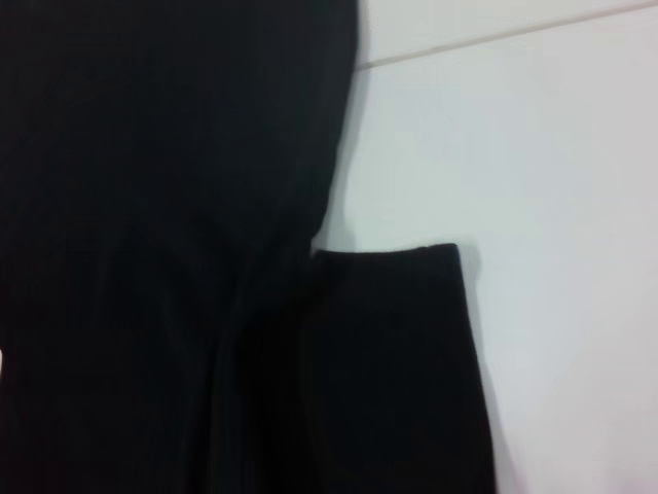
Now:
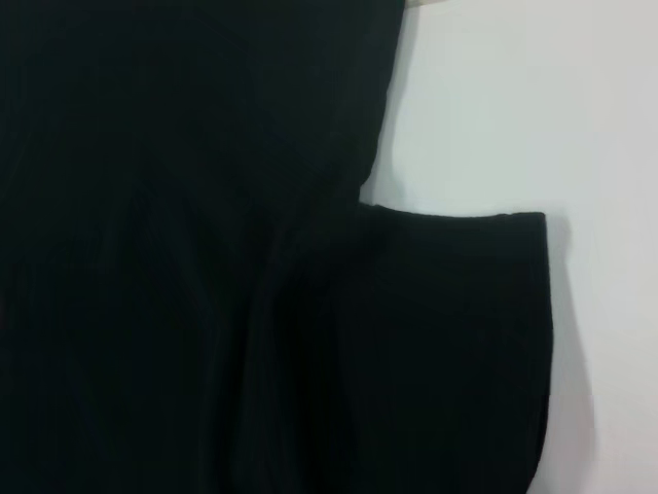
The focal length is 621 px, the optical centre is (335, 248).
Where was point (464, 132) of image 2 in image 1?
[406, 184]
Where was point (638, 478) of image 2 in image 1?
out of view
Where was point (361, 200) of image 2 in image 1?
[316, 249]
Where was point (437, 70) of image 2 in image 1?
[382, 127]
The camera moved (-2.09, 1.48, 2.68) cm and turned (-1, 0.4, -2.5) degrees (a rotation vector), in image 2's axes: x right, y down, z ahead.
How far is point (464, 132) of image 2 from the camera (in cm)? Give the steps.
In image 1: (406, 184)
Lens distortion: small
Without the rotation = (406, 184) rotated by (1, -0.4, 2.5) degrees = (405, 176)
Shift in x = 405 − 464 = -59 px
Pixels from centre = 405 − 335 = 70 px
Depth = (focal length × move right − pixels from centre × move ahead) / shift = (621 × (-2.09) − 70 × 2.68) / (-59) = (-1297.89 − 187.6) / (-59) = -1485.49 / (-59) = 25.2 cm
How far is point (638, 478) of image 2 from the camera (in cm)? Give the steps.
In image 1: out of view, so can't triangulate
Depth ≈ 18.7 cm
